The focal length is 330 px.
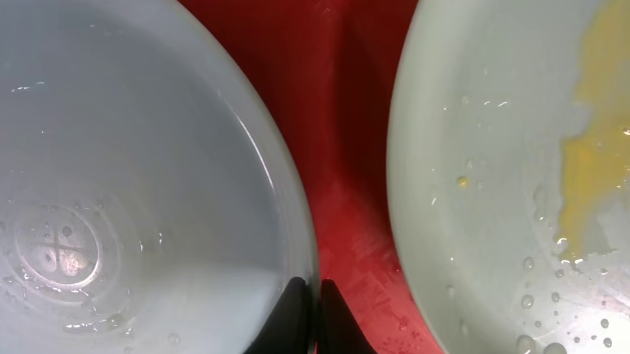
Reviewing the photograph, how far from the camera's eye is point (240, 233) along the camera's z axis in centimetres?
10.4

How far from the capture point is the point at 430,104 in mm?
88

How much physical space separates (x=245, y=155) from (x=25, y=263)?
9.1cm

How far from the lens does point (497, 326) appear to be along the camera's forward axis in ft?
0.321

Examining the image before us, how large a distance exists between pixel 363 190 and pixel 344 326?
4.4 cm

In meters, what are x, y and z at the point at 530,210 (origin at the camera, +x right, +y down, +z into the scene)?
(0.060, 0.009, 0.091)

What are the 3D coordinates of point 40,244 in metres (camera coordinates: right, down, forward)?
(-0.095, 0.024, 0.111)

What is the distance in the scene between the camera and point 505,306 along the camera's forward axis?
0.097 meters

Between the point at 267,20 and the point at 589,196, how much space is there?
0.327 feet

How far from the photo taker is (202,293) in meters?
0.111

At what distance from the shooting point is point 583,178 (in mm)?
86

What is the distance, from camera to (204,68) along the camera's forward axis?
9.3cm

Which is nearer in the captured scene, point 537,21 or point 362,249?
point 537,21

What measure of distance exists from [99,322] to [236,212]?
70mm

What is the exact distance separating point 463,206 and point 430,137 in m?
0.022

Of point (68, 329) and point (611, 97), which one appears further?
point (68, 329)

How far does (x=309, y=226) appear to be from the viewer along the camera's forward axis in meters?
0.104

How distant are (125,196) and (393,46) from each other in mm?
94

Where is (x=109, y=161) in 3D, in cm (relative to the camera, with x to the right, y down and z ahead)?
(-6.5, -0.5, 10.2)

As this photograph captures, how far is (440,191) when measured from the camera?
9.3 cm
